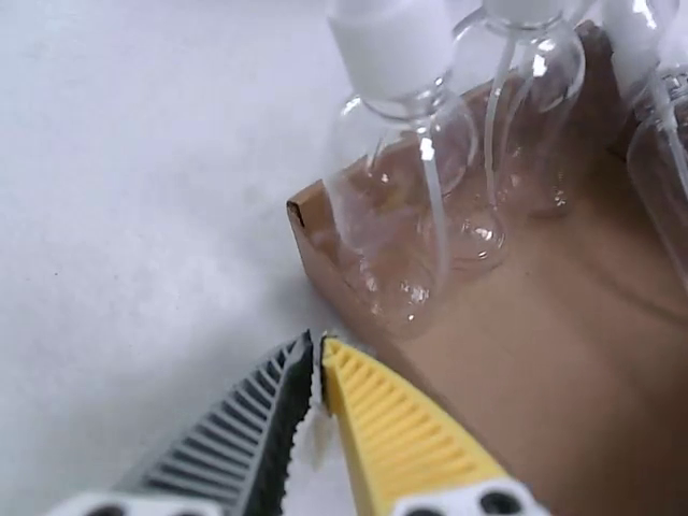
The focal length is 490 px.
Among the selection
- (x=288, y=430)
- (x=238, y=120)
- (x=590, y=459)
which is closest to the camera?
(x=288, y=430)

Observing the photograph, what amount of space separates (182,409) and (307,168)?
0.342ft

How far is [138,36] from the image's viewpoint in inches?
9.27

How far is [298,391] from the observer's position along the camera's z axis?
11.8 centimetres

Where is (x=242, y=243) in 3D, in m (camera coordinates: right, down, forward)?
(-0.036, -0.004, 0.188)

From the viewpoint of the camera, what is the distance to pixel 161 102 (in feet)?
0.716

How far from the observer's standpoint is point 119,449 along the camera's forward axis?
15.6 cm

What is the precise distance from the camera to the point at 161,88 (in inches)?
8.73

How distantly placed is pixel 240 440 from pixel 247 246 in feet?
0.342

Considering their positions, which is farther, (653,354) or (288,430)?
(653,354)

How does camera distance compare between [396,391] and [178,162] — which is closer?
[396,391]

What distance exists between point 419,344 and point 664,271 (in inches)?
3.93

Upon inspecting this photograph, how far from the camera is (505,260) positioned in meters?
0.183

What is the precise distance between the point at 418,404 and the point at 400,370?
0.037m

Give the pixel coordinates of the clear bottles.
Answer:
(400, 205)

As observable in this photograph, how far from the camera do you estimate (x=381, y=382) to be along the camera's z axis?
116mm

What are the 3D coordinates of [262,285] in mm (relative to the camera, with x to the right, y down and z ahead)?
(-27, 11, 181)

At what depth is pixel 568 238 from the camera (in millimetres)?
188
